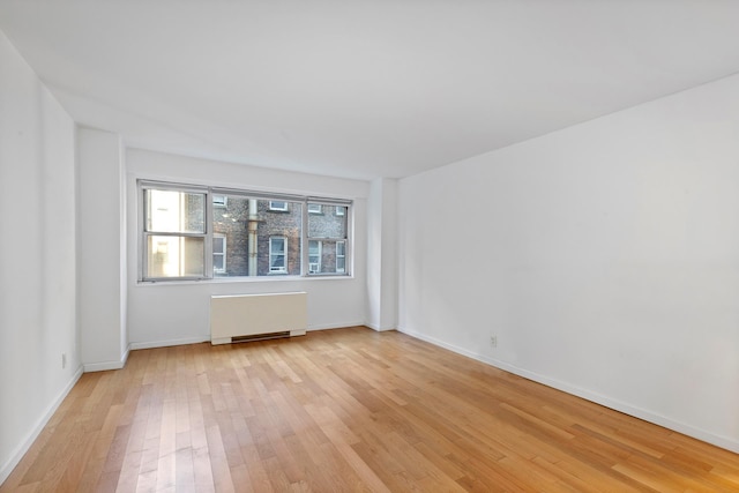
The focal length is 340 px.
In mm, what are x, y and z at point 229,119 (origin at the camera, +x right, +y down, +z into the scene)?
(-1309, -1185, 3137)

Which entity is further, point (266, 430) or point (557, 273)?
point (557, 273)

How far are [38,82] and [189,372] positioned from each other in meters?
2.82

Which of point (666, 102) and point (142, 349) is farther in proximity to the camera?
point (142, 349)

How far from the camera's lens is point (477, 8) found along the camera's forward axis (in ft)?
5.38

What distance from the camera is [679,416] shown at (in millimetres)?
2504

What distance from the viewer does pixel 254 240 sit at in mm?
5176

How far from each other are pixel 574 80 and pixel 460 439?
2635 mm

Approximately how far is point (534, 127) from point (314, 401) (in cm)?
326

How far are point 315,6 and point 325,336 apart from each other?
14.3ft

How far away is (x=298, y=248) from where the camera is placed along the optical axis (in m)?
5.57

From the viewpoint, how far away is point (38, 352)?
2.46 meters

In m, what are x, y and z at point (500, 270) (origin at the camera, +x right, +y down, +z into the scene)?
(1.51, 0.28, 3.88)

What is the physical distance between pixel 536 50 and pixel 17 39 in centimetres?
305

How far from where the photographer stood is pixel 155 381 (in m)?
3.33

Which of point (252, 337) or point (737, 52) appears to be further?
point (252, 337)

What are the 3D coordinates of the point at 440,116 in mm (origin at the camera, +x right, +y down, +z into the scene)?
(629, -1156, 2980)

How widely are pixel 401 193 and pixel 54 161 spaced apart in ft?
13.8

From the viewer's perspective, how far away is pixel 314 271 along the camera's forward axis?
18.9ft

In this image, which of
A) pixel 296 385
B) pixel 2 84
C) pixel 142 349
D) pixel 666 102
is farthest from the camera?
pixel 142 349

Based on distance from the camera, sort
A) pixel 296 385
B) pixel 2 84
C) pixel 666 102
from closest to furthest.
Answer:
pixel 2 84 → pixel 666 102 → pixel 296 385

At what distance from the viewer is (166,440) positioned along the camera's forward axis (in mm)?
2320

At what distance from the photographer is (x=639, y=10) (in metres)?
1.65
